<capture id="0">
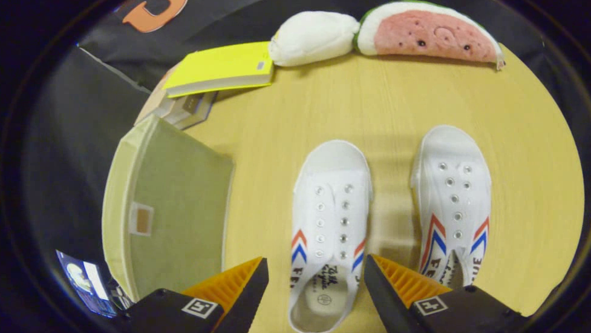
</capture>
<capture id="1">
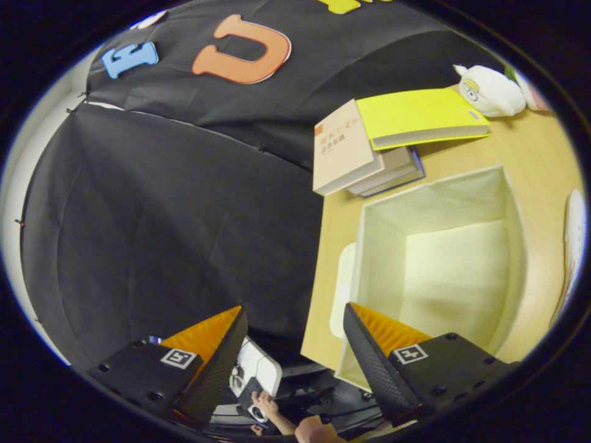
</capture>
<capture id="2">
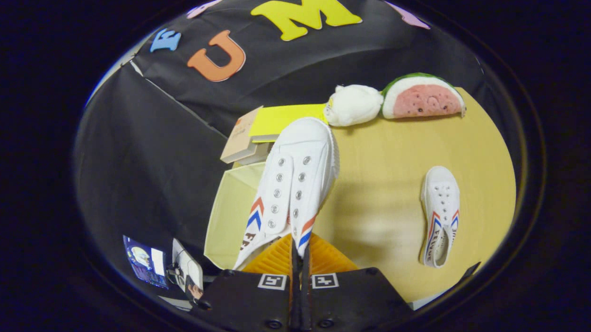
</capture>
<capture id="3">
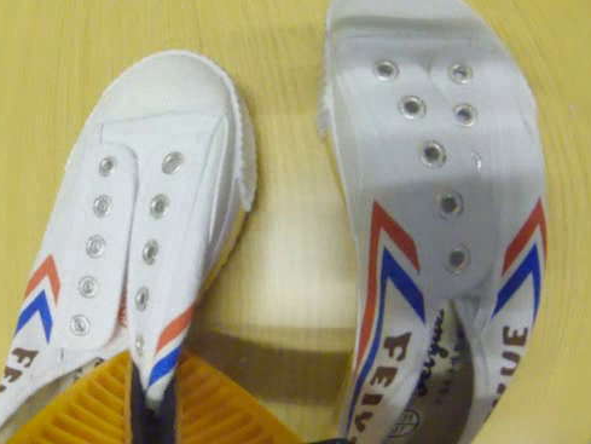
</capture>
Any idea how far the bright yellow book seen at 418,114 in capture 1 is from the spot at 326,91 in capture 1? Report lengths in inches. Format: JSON {"value_in": 11.7}
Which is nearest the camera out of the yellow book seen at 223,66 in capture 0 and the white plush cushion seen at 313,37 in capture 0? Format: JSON {"value": "white plush cushion"}
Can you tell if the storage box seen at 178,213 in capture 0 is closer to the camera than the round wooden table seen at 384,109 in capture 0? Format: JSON {"value": true}
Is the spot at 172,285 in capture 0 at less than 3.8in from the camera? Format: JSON {"value": false}
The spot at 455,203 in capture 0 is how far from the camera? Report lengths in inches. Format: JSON {"value_in": 5.2}
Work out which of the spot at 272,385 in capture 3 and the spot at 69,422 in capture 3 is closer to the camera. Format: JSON {"value": "spot at 69,422 in capture 3"}
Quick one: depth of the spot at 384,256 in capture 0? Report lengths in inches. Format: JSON {"value_in": 6.7}
